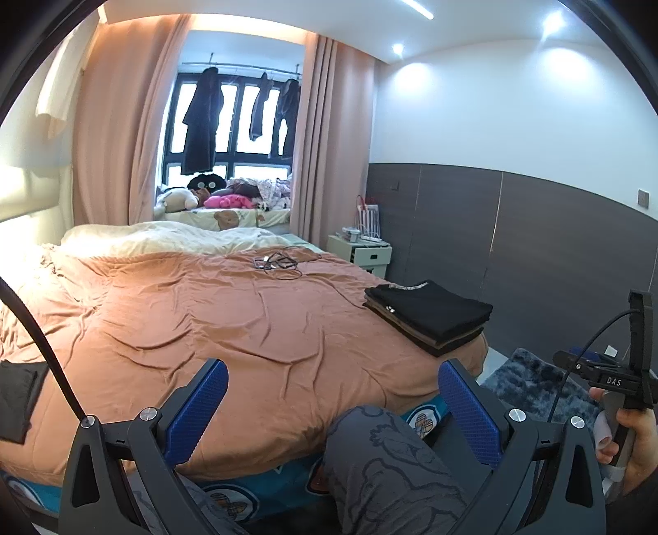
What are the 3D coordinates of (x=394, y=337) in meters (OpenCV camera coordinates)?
(0.175, 0.148, 0.677)

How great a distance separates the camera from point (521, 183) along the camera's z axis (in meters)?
1.093

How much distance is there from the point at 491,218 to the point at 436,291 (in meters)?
0.918

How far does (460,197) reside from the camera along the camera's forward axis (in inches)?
58.26

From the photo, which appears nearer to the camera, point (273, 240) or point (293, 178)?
point (273, 240)

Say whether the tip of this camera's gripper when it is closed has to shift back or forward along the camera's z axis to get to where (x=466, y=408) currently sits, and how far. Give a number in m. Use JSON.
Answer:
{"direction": "back", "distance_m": 0.045}

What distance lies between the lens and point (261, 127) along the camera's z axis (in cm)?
202.1

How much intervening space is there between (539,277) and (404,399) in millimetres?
1215

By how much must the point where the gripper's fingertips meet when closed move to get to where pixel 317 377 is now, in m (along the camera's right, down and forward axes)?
(-0.029, 0.161, 0.376)

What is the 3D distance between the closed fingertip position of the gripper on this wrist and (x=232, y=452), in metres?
0.332

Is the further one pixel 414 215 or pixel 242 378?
pixel 414 215

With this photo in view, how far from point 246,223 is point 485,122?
1.904 meters

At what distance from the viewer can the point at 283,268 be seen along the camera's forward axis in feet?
3.750

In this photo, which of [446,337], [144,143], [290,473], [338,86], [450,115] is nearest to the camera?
[290,473]

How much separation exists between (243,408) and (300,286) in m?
0.617

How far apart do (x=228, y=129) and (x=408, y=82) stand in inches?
72.45

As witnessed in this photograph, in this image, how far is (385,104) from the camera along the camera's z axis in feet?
6.135

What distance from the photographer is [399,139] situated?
1830 mm

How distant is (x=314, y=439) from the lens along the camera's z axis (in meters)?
0.387

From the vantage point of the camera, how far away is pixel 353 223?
2188 mm

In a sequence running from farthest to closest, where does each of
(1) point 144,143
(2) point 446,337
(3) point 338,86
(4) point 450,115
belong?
(3) point 338,86 → (4) point 450,115 → (1) point 144,143 → (2) point 446,337

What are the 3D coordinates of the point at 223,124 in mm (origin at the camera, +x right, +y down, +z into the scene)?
(-1126, -1669, 2079)

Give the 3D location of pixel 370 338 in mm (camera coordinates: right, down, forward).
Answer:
(107, 145, 668)

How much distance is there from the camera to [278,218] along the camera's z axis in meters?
1.982

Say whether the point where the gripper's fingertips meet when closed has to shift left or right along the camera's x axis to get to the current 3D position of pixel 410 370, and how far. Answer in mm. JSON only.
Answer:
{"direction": "right", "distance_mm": 186}

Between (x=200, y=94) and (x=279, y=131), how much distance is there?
90.6 centimetres

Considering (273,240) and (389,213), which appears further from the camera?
(389,213)
